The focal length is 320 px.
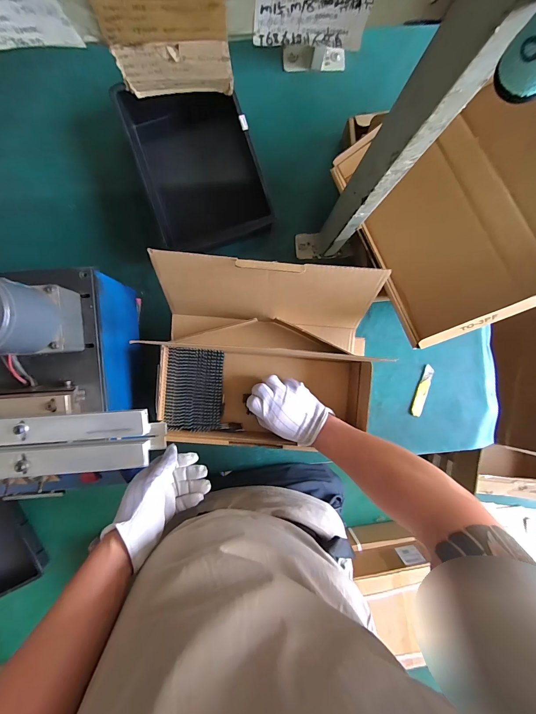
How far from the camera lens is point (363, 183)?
1.246 feet

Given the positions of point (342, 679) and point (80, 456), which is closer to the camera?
point (342, 679)

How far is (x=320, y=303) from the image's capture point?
50.2 centimetres

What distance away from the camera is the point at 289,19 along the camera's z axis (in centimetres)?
21.7

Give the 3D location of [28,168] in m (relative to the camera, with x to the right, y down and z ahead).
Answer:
(-0.498, -0.391, 0.655)

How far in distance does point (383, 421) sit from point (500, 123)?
1.899 feet

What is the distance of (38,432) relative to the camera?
30.2 centimetres

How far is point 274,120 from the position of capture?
23.96 inches

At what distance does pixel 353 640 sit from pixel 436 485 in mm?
168

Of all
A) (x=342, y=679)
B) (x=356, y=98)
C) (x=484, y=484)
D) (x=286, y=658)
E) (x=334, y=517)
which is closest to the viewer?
(x=342, y=679)

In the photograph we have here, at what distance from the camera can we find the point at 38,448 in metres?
0.304

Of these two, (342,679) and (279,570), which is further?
(279,570)

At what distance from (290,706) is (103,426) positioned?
254mm

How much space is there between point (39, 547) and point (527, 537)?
2.166m

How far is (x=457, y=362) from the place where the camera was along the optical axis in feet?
2.089

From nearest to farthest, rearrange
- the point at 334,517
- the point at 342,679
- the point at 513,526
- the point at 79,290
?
the point at 342,679
the point at 79,290
the point at 334,517
the point at 513,526

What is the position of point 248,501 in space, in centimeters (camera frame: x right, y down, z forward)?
(-2.9, 21.6, 47.2)

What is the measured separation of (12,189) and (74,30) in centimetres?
61.5

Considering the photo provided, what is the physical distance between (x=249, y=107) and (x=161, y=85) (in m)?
0.422

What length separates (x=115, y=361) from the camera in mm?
474

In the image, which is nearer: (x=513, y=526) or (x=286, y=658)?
(x=286, y=658)

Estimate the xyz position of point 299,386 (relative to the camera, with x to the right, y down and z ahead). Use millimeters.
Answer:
(52, 48, 521)

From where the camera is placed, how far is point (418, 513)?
0.343 meters
